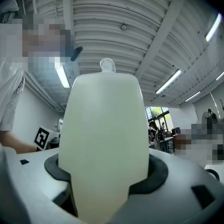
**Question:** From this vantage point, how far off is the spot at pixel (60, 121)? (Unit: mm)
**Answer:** I'd estimate 3098 millimetres.

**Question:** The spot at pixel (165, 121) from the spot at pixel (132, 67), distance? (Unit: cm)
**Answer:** Approximately 723.8 centimetres.

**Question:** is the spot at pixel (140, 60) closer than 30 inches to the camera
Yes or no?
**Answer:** no

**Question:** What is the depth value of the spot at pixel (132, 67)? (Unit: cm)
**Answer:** Somewhere near 161.8 centimetres.

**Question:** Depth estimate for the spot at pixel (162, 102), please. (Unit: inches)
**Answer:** The spot at pixel (162, 102) sits about 148.7 inches away.

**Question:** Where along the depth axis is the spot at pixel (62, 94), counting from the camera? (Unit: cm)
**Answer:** Looks like 219.9 centimetres.

